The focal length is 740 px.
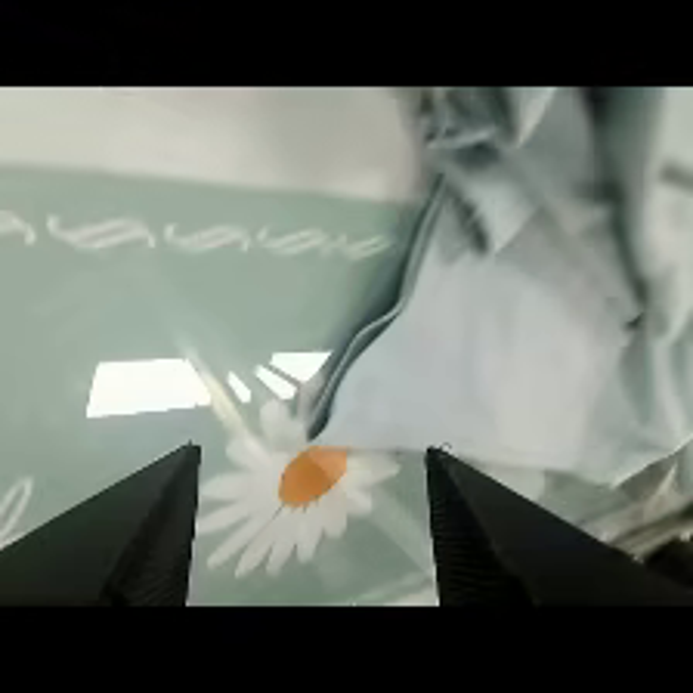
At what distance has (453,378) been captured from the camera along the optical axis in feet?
1.166

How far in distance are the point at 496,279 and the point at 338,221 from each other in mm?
106

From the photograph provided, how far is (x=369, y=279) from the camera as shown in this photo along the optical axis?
0.932 feet

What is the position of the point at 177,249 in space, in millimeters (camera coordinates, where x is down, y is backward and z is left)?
(-33, -225, 44)

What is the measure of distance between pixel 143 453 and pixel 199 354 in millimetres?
41

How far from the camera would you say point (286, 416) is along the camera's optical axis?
295 mm

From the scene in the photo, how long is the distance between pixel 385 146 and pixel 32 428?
0.486ft

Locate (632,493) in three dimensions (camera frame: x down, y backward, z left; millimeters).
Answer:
(113, -620, -259)

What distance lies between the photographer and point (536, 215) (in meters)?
0.329

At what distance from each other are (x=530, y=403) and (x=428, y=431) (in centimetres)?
8.3

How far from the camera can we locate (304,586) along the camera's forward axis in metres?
0.381

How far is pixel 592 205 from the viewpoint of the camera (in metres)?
0.352

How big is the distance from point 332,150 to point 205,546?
0.169 m

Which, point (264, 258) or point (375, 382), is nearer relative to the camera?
point (264, 258)

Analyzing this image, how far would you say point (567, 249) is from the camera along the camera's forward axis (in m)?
0.358

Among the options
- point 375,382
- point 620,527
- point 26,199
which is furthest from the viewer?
point 620,527

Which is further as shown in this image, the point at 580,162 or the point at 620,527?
the point at 620,527

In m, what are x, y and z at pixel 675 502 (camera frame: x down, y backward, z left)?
(0.137, -0.704, -0.334)

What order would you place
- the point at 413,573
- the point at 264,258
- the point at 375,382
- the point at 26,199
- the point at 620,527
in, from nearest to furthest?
1. the point at 26,199
2. the point at 264,258
3. the point at 375,382
4. the point at 413,573
5. the point at 620,527

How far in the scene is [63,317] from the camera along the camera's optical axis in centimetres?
21.3

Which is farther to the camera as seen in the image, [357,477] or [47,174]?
[357,477]

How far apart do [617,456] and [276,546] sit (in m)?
0.305

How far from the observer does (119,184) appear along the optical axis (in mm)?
205
